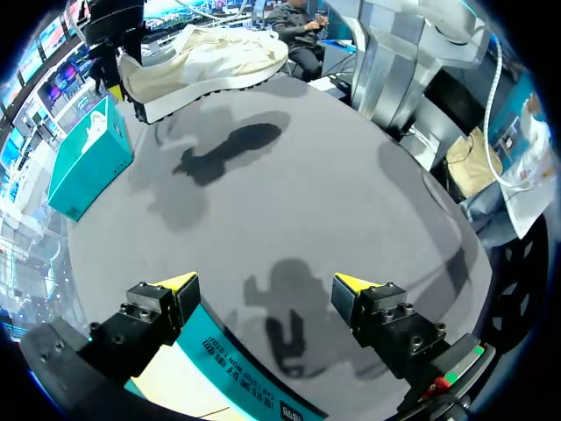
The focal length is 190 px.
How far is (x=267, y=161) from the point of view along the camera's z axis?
1.274 ft

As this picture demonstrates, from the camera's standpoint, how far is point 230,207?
1.139 feet

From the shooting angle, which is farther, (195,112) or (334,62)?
(334,62)

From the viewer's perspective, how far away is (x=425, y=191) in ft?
1.180

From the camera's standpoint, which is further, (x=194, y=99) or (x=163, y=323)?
(x=194, y=99)

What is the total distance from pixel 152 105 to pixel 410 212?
20.84 inches

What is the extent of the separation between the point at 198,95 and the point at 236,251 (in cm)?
26.6

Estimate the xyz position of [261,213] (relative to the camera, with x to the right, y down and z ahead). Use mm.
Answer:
(-24, 7, 342)

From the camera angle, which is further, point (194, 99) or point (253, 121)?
point (253, 121)

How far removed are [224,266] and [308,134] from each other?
349 millimetres

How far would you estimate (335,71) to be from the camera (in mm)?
990

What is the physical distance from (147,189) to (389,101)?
92.4cm

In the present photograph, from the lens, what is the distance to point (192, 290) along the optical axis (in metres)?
0.097

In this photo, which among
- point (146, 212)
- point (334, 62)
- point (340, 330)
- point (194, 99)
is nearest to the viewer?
point (194, 99)

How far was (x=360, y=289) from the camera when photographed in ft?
0.265

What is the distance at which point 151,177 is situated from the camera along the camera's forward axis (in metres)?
0.379

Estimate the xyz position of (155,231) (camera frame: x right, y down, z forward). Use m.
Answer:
(-0.247, 0.044, 0.326)

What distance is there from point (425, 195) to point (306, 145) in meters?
0.334

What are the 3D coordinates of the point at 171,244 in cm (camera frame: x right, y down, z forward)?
(-20.0, 6.7, 31.6)

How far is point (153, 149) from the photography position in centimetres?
41.7

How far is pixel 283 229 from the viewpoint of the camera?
0.330 meters

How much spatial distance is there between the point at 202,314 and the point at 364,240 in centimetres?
31.8

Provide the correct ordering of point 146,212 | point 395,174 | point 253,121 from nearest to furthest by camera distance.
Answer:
point 146,212, point 395,174, point 253,121
